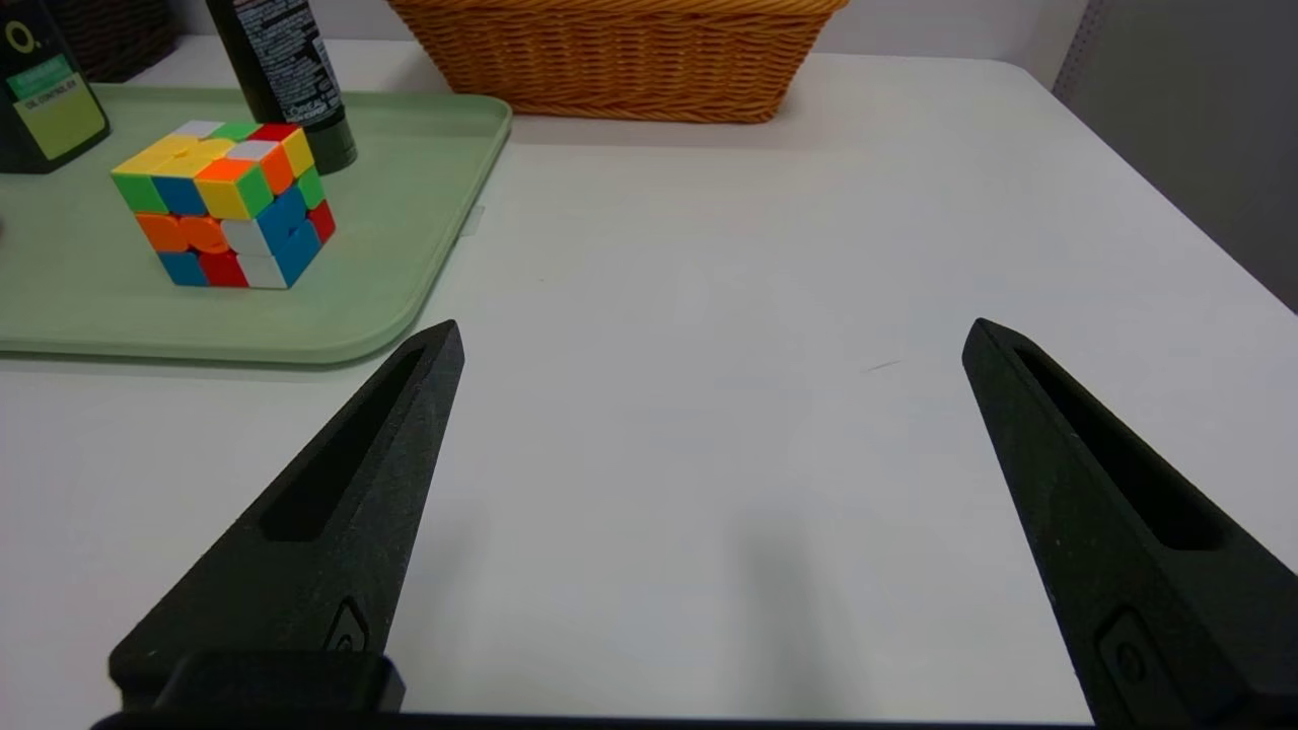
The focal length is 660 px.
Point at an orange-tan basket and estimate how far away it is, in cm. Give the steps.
Position in the image: (618, 55)
Opposite edges: (432, 62), (803, 62)
Size in the image = 803 − 432 = 371 px
True size ≈ 23.8 cm
Depth = focal length × true size / size in the image = 660 × 23.8 / 371 = 42.3 cm
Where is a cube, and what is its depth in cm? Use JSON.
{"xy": [224, 203], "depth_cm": 26.6}
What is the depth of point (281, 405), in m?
0.247
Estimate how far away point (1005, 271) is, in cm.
31.7
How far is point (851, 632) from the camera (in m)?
0.186
